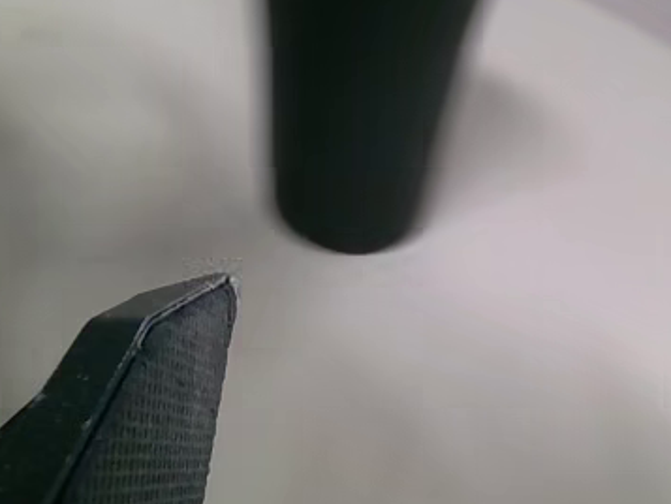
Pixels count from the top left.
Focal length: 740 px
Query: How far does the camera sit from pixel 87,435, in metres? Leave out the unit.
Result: 0.064
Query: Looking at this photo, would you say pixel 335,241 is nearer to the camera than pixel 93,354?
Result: no
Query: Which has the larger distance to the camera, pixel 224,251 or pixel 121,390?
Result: pixel 224,251
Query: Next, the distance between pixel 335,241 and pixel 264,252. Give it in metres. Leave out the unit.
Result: 0.025
